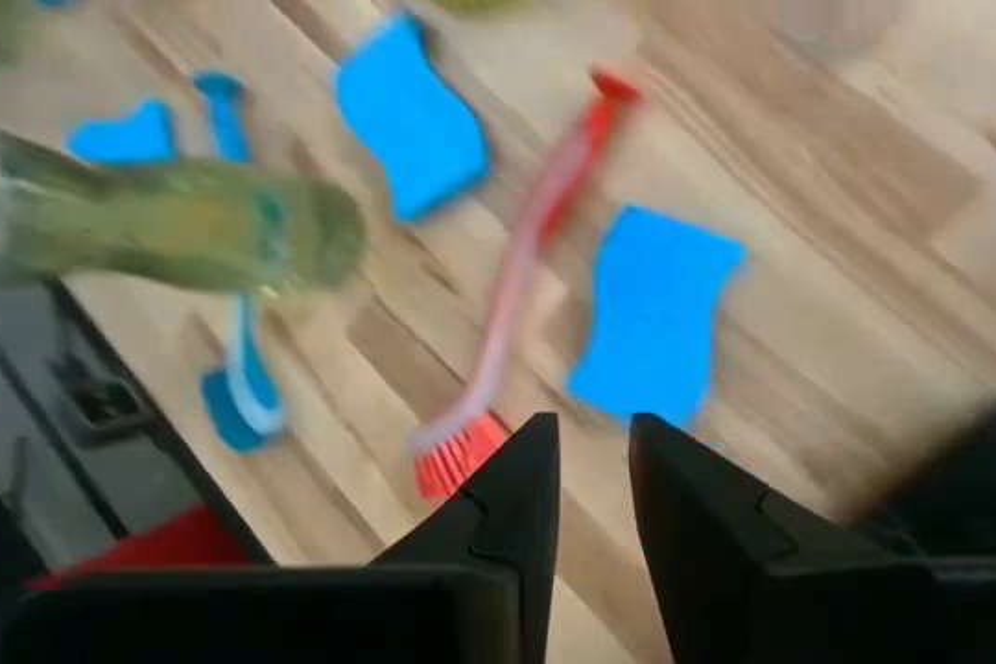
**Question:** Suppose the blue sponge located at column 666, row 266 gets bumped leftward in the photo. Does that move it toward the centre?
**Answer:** Yes.

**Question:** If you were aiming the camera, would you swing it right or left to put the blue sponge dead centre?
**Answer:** Right.

